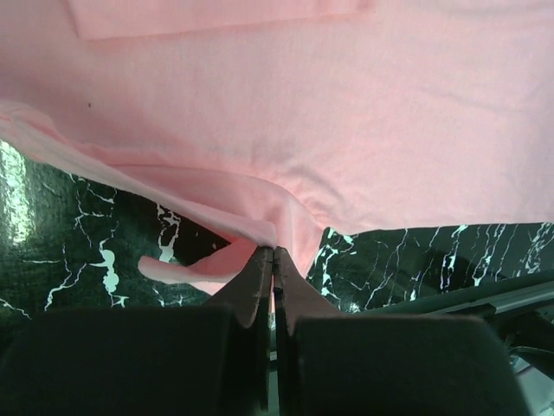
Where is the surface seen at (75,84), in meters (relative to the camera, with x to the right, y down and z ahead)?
(-0.096, -0.060, 0.158)

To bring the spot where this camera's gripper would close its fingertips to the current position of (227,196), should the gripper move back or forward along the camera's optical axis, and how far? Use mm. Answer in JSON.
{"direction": "forward", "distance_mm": 64}

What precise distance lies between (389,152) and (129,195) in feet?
0.614

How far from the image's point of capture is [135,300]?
212 mm

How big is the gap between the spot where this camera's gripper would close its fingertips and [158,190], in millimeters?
82

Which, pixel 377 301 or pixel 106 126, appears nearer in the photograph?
pixel 106 126

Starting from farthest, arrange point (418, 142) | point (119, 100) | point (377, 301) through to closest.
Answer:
point (377, 301) → point (418, 142) → point (119, 100)

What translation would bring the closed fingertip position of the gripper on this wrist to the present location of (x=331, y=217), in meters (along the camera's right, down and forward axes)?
(0.042, -0.015, 0.107)

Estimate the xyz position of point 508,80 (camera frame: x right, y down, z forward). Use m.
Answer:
(0.200, -0.114, 0.289)

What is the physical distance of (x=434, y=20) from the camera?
23.3cm

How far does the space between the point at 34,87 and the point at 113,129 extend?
0.037 metres

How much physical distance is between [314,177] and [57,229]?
15.8 centimetres

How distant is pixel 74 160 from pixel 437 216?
29.1cm

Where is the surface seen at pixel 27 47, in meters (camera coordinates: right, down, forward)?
(-0.110, -0.072, 0.146)

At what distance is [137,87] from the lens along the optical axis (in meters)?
0.170

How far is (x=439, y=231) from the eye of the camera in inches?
12.77

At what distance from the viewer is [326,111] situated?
223 mm

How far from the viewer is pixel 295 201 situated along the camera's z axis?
0.237 m

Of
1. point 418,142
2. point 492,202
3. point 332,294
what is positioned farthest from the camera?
point 492,202

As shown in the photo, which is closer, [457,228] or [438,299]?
[457,228]

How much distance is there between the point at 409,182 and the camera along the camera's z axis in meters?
0.280

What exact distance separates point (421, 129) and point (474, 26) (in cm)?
8.3

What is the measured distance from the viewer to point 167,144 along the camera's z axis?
0.186 metres

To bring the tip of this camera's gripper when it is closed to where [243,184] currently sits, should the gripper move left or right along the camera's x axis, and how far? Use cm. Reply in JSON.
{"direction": "left", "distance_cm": 2.0}

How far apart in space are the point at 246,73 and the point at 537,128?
31.2 centimetres

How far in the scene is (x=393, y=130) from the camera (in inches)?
9.97

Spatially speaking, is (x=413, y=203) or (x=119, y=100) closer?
(x=119, y=100)
